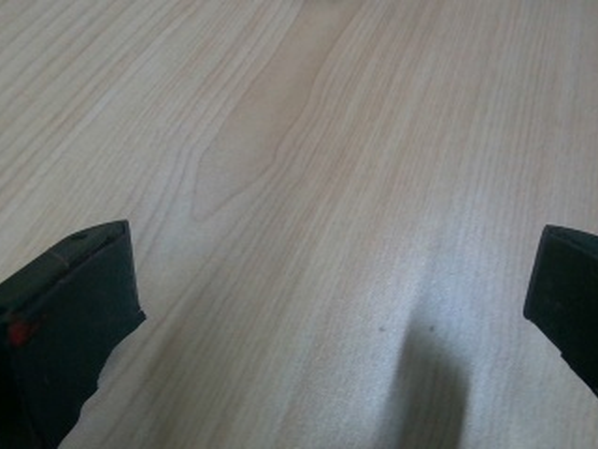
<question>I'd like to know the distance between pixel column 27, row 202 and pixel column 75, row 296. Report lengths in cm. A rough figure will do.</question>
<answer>7 cm</answer>
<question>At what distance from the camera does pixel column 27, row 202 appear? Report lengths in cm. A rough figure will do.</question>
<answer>12 cm</answer>
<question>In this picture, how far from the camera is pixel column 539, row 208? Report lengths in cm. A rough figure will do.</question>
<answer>14 cm</answer>
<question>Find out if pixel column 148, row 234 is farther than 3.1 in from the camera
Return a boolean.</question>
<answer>true</answer>
